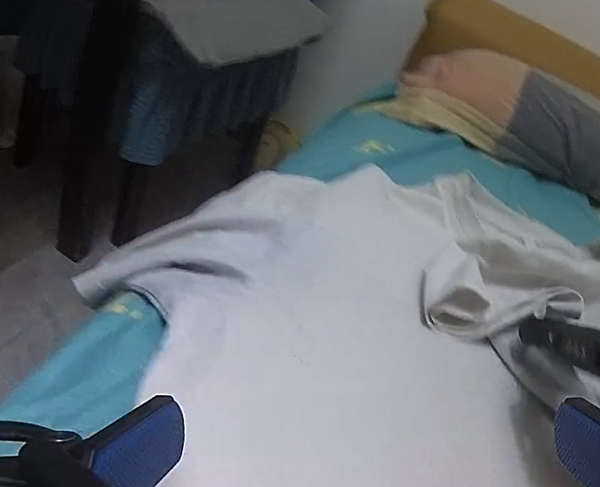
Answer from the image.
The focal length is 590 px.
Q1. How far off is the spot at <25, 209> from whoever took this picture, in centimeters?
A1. I'd say 98.3 cm.

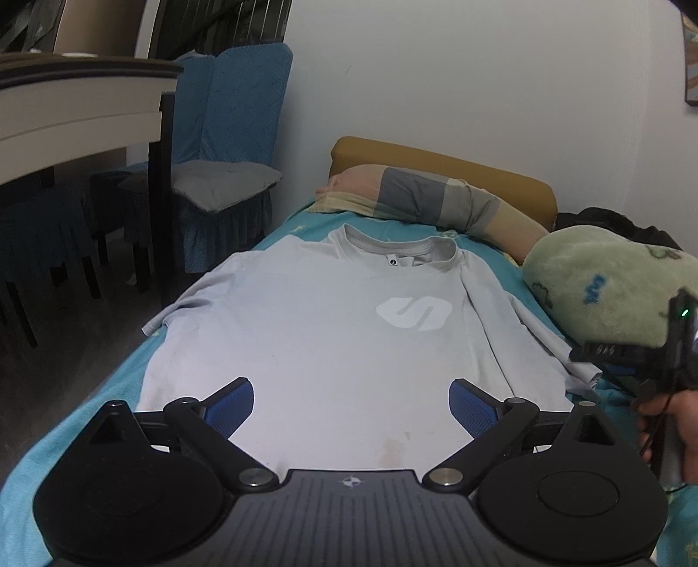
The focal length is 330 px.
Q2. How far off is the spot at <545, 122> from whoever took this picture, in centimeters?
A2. I'd say 93.4 cm.

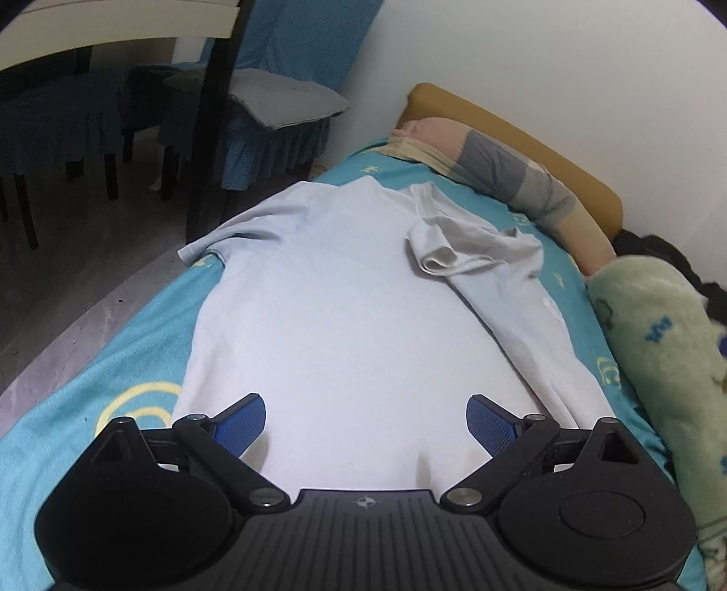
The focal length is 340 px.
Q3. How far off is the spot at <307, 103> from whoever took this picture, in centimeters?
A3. I'd say 74.6 cm.

